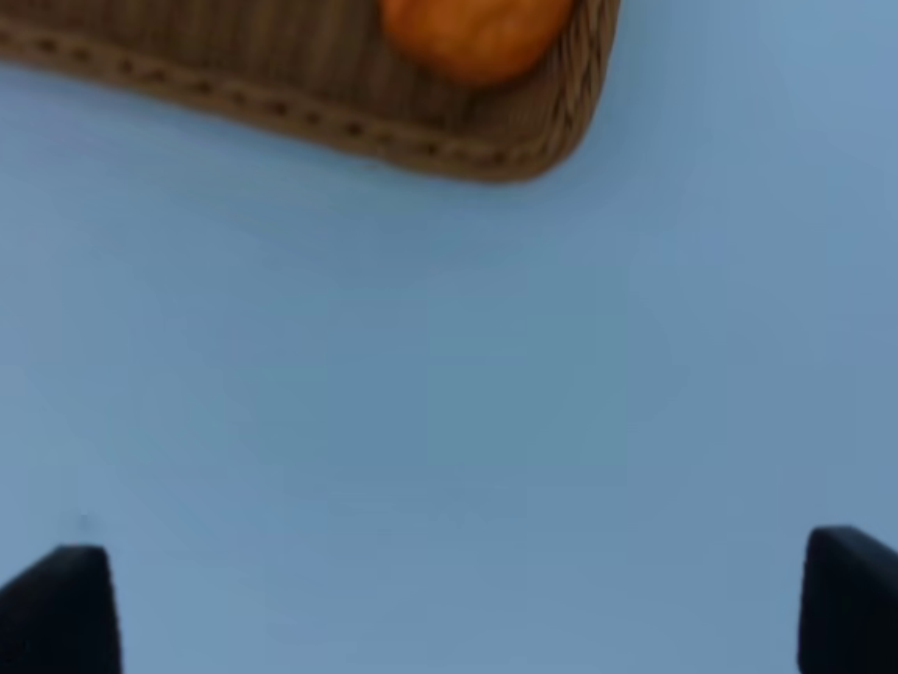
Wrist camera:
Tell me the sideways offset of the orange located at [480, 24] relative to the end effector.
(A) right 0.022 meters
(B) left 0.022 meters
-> A
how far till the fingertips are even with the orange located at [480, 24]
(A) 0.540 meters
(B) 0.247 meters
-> B
